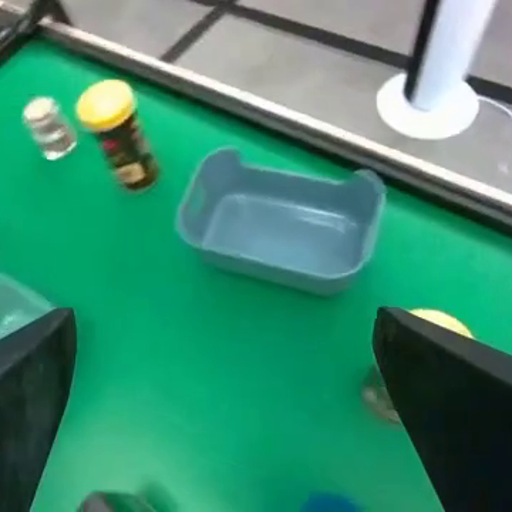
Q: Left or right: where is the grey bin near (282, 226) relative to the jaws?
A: right
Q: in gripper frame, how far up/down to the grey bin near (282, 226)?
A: 0.072 m down
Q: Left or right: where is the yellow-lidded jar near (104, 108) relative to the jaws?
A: left
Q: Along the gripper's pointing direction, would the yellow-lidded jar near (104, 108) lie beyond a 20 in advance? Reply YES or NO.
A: NO
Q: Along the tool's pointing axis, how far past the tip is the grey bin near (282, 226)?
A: 0.317 m
